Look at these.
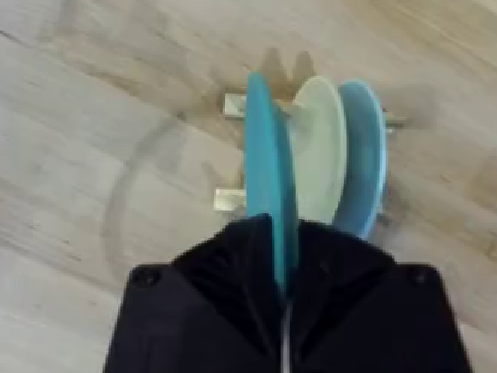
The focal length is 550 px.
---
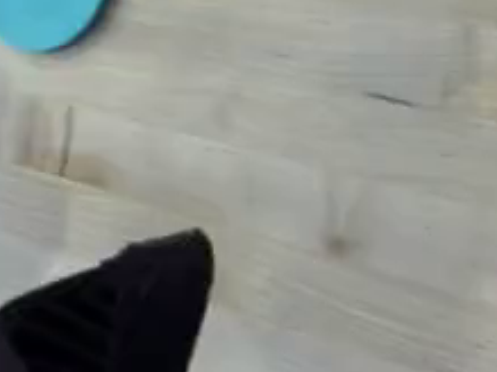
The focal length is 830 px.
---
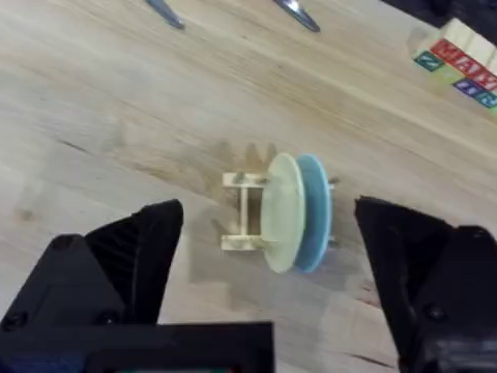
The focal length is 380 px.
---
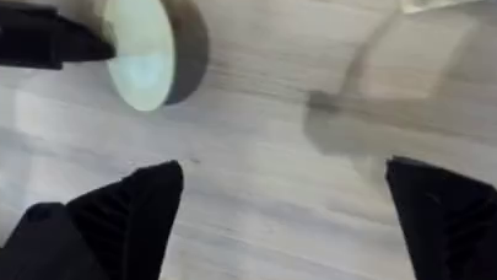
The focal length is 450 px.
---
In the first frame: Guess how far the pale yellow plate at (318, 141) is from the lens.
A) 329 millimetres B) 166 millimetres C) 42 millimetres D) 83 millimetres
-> A)
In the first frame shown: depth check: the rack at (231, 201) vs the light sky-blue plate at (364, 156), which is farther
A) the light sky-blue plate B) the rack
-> B)
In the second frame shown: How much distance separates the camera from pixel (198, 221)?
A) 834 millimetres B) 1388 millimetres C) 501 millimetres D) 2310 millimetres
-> C)
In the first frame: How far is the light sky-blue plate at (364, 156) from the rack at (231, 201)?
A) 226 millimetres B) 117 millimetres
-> B)
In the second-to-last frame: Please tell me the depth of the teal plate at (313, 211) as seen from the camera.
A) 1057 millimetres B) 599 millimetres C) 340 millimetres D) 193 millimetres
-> C)
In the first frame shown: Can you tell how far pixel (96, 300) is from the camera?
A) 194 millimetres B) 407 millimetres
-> B)
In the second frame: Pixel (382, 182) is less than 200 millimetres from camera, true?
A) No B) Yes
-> A)
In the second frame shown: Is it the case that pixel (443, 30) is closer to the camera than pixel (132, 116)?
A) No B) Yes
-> B)
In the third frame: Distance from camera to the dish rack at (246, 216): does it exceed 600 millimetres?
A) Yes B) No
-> B)
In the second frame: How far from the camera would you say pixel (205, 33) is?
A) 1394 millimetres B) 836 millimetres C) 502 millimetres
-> C)
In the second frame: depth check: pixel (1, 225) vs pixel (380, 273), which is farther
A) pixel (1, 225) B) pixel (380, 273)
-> A)
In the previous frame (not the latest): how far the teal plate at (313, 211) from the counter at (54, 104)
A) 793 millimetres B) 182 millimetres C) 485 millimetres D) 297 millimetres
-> D)
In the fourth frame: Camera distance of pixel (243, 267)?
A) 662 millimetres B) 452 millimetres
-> B)
